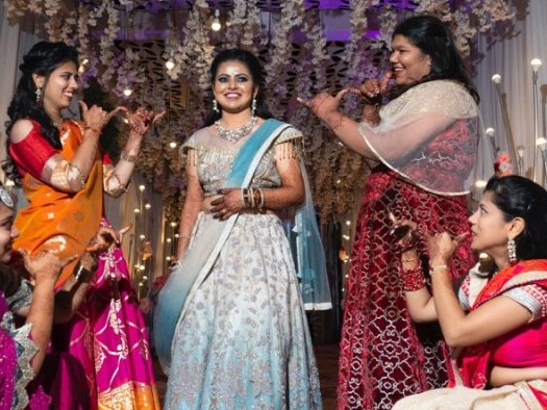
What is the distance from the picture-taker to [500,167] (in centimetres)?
235

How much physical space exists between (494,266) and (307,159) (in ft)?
30.4

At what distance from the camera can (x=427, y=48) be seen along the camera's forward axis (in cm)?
240

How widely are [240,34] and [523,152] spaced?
346 centimetres

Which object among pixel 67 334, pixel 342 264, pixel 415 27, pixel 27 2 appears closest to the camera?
pixel 67 334

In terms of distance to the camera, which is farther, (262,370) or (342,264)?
(342,264)

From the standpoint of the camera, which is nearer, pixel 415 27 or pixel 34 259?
pixel 34 259

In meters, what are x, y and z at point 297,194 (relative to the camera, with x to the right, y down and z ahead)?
(0.09, -0.04, 2.35)

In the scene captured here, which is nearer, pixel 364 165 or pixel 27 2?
pixel 27 2

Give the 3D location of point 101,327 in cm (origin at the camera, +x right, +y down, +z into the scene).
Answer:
(-63, 45, 208)

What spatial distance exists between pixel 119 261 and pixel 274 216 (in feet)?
2.09

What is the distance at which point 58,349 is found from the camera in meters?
2.01

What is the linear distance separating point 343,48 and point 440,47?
5.69m

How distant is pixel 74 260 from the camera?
1995 millimetres

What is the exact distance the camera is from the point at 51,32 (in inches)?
233

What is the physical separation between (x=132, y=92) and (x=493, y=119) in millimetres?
5055

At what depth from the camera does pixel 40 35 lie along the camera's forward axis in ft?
19.9

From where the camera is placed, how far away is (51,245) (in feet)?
6.58

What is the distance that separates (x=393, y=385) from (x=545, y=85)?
12.5 feet

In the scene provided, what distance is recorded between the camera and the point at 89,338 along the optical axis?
6.68 ft

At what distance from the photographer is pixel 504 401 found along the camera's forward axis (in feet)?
5.45

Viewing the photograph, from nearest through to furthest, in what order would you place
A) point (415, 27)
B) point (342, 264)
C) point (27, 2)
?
1. point (415, 27)
2. point (27, 2)
3. point (342, 264)

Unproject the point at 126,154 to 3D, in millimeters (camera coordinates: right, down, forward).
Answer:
(-600, -201, 2386)
